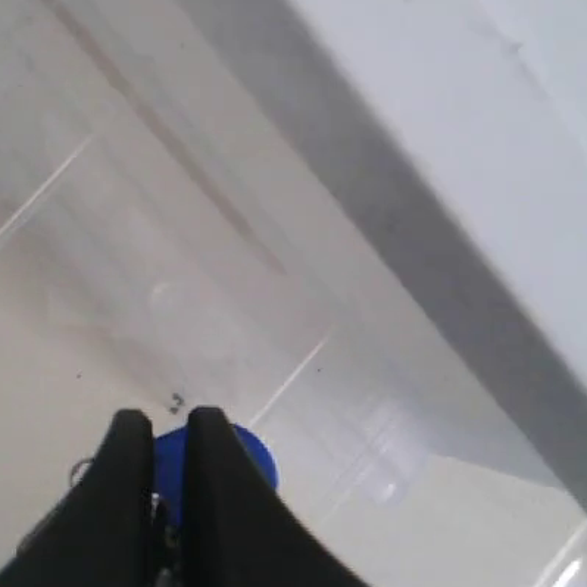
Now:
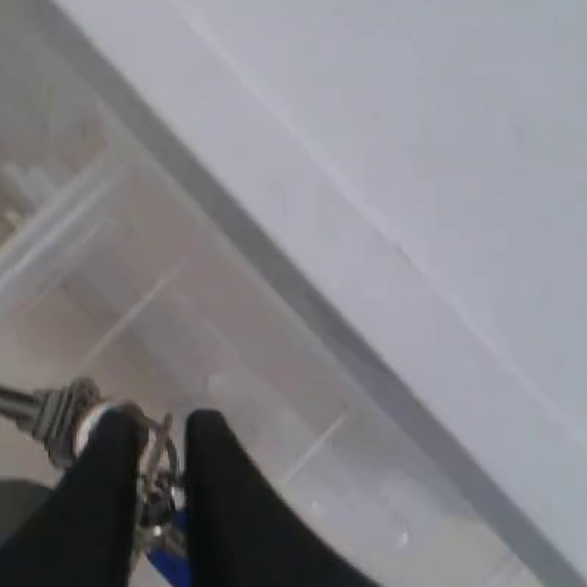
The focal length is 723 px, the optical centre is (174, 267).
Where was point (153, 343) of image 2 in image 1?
[69, 241]
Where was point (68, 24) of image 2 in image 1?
out of view
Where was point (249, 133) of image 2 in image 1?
out of view
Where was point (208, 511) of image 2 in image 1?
on the gripper
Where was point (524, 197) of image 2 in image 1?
out of view
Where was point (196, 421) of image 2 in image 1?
on the gripper
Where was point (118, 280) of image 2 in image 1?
[23, 162]
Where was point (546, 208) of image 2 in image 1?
out of view
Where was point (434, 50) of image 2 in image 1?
out of view
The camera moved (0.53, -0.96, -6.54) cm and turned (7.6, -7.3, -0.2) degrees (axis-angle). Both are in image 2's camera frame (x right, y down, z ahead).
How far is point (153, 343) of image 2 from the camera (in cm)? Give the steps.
Same point in image 1: (69, 241)
Lens distortion: small
With the camera's turn undone = (69, 241) rotated by (-7.6, 7.3, 0.2) degrees = (162, 337)
Disparity in x = 162 - 153 = 9 px, too small to triangulate
Depth by eye ≈ 36.5 cm
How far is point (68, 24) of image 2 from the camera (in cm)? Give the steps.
Same point in image 1: out of view, so can't triangulate
Depth by eye ≈ 15.4 cm
